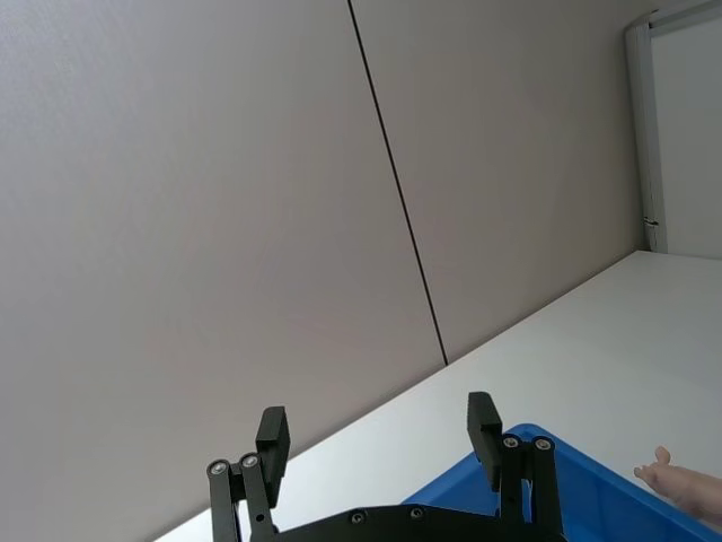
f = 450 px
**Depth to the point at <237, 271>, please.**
0.458 metres.

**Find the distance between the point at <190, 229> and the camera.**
0.432 metres.

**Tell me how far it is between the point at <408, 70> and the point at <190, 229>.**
0.307 metres.

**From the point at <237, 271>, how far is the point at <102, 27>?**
0.245 metres.

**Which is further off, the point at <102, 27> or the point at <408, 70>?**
The point at <408, 70>.

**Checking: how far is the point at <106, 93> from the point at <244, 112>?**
0.120 metres.

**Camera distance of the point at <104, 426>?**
0.414 metres.

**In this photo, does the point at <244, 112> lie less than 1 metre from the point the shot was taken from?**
Yes.

